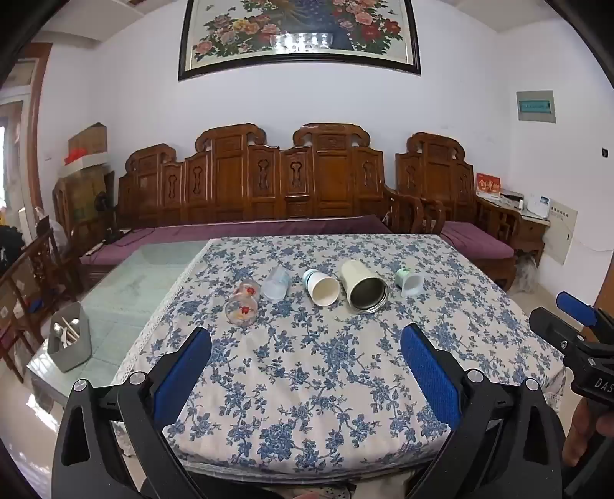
camera depth of the paper cup seen at 321,287 - 523 mm.
which nearer the worktop seen at 307,402 or the point at 398,81 - The worktop seen at 307,402.
the point at 116,249 range from camera - 1153 mm.
the point at 321,105 camera distance - 1368 mm.
